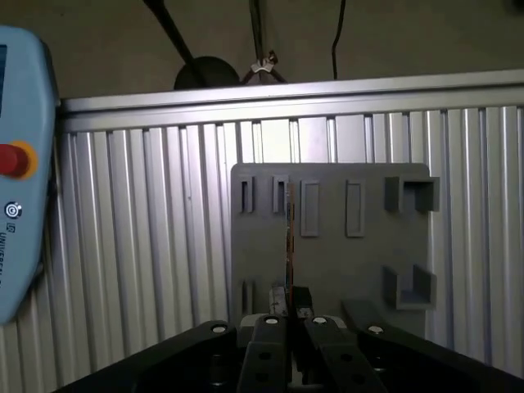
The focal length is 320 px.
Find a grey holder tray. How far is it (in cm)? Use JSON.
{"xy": [361, 213], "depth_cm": 32.8}
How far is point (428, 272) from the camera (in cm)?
31.7
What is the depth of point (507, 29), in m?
1.13
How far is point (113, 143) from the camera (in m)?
0.35
